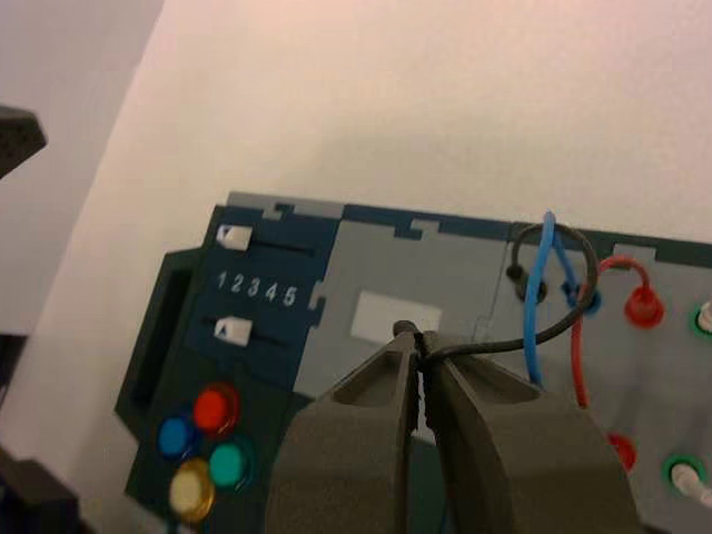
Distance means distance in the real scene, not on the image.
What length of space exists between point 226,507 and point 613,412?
0.212 m

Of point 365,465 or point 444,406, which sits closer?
point 365,465

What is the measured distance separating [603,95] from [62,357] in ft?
1.948

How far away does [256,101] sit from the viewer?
0.485 metres

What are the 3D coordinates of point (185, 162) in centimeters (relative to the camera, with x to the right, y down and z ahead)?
(-18.2, -11.2, 52.2)

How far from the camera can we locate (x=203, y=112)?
1.731 ft

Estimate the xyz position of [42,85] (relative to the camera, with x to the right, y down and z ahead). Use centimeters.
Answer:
(-35.2, -20.6, 55.7)

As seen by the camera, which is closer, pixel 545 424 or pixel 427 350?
pixel 545 424

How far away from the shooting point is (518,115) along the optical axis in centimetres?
32.8

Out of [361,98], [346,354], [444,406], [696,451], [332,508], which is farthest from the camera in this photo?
[361,98]

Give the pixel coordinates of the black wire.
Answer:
(592, 268)

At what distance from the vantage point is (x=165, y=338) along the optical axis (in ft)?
1.101

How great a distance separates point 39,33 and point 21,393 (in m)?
0.411

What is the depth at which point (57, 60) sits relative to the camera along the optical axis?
562 millimetres

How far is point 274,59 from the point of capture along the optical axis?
1.600 ft

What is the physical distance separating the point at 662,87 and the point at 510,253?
6.71 inches

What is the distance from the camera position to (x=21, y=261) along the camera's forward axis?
57.7 centimetres

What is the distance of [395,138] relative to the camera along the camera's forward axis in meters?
0.381
